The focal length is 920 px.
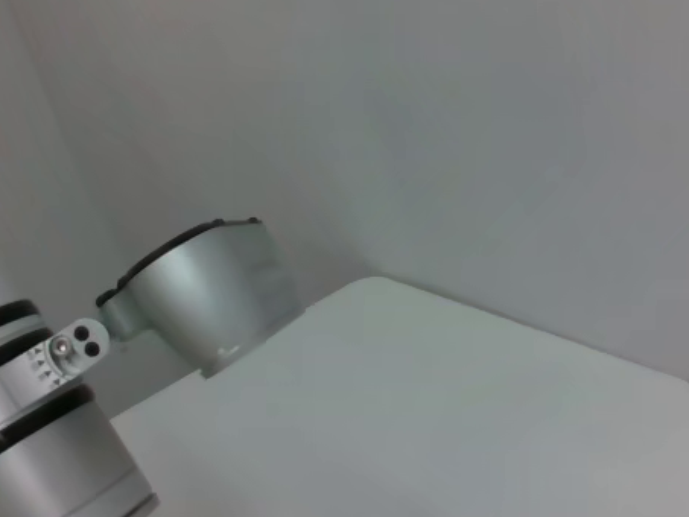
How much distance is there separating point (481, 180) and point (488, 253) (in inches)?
2.82

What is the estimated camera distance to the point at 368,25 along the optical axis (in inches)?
27.37

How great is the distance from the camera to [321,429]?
67.6cm

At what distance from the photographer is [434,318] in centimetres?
78.1

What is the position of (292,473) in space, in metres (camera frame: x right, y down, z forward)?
(-0.035, 0.148, 0.639)

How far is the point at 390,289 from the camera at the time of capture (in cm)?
86.2

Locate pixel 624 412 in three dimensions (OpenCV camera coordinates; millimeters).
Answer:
(175, 96, 575)

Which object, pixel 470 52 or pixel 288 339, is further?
pixel 288 339

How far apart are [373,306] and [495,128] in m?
0.272

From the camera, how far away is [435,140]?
68.5 cm

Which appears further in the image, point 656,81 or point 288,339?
point 288,339

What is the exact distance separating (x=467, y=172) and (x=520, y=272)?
0.281 ft

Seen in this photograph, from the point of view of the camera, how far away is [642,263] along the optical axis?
55.4cm

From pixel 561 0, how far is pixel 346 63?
263mm

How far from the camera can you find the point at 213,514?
0.626m

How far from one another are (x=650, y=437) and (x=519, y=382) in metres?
0.118

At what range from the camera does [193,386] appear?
81.3 centimetres

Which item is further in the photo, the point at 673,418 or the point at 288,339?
the point at 288,339

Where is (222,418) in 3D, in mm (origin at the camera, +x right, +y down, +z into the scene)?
(-97, 128, 742)

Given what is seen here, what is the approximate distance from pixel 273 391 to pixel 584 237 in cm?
29.6

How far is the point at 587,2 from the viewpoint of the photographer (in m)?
0.494
